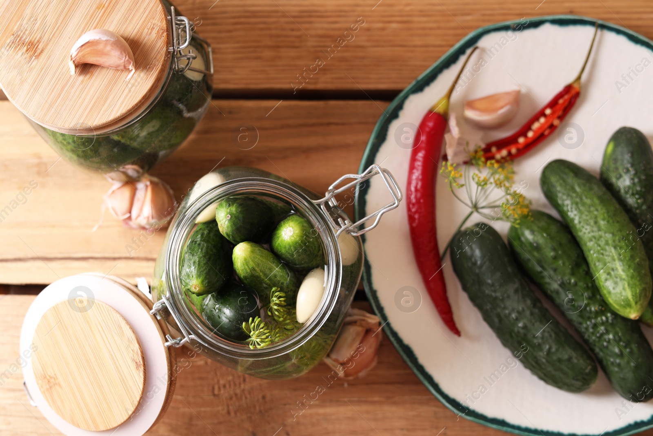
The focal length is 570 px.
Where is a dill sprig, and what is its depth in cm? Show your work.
Pixel: (486, 190)
Edges: (444, 163), (529, 218)
Size in pixels = sqrt((529 - 444)^2 + (218 - 163)^2) = 101 px
Real size ≈ 6.2 cm
Depth = focal length * real size / size in pixels = 570 * 6.2 / 101 = 35.0 cm
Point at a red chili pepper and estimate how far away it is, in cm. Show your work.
Pixel: (427, 202)
Edges: (455, 333), (473, 49)
Size in pixels = sqrt((473 - 455)^2 + (333 - 49)^2) = 285 px
Real size ≈ 17.0 cm
Depth = focal length * real size / size in pixels = 570 * 17.0 / 285 = 34.0 cm
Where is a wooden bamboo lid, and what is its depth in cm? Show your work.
Pixel: (88, 363)
Edges: (65, 302), (113, 428)
Size in pixels = sqrt((113 - 65)^2 + (428 - 302)^2) = 135 px
Real size ≈ 6.8 cm
Depth = focal length * real size / size in pixels = 570 * 6.8 / 135 = 28.7 cm
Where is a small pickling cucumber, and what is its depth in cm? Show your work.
Pixel: (518, 310)
Edges: (458, 233), (582, 390)
Size in pixels = sqrt((582 - 458)^2 + (390 - 233)^2) = 200 px
Real size ≈ 11.4 cm
Depth = focal length * real size / size in pixels = 570 * 11.4 / 200 = 32.5 cm
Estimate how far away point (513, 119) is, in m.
0.352
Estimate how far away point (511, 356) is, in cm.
34.3
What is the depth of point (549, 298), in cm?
34.2
